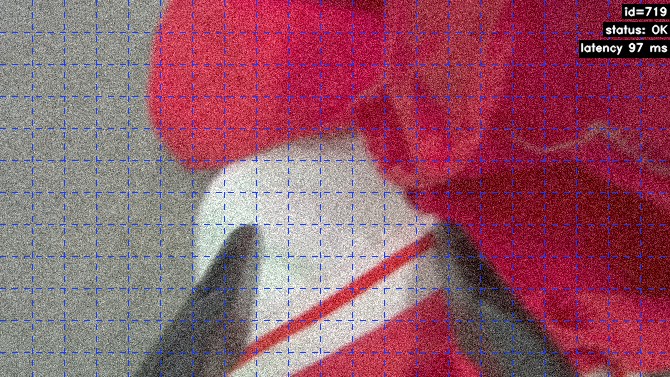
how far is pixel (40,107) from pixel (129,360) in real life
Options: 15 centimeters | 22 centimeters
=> 15 centimeters
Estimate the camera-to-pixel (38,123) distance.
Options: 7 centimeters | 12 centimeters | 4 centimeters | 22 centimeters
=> 22 centimeters
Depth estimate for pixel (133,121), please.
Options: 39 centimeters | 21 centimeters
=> 21 centimeters
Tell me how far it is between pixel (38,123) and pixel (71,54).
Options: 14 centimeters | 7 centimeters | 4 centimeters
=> 4 centimeters
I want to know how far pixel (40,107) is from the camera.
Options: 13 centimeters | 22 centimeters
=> 22 centimeters
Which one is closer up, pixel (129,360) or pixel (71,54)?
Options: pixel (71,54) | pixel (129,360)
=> pixel (129,360)
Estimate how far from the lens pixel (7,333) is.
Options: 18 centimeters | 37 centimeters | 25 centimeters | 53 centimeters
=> 18 centimeters
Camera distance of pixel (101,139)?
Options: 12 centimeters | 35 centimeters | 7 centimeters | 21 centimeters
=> 21 centimeters
